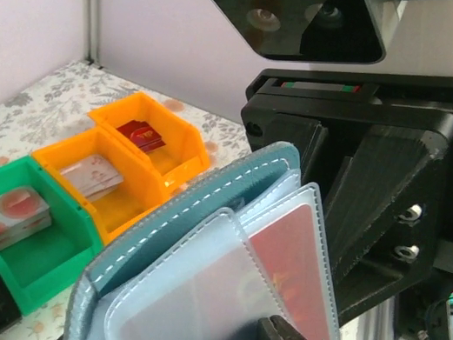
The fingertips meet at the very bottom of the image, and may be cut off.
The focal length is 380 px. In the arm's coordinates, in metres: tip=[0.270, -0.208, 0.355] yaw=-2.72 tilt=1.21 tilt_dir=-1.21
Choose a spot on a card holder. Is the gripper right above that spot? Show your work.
Card holder: at (181, 214)
Spot straight below the gripper: (184, 335)
Error right in the image ≈ -0.006 m
Error up in the image ≈ 0.009 m
Image right, in the arm's axes = (cos(yaw), sin(yaw)) = (cos(-2.72), sin(-2.72)) = (-0.912, -0.409)
Image up, in the arm's axes = (-sin(yaw), cos(yaw)) = (0.409, -0.912)
Move = error right × image right + error up × image up = -0.006 × (-0.912, -0.409) + 0.009 × (0.409, -0.912) = (0.009, -0.006) m
Goal = tip + move = (0.270, -0.208) + (0.009, -0.006) = (0.279, -0.214) m
Distance to move = √(0.009² + (-0.006)²) = 0.011 m
Lined up (within 0.02 m)? 0.011 < 0.02, so yes
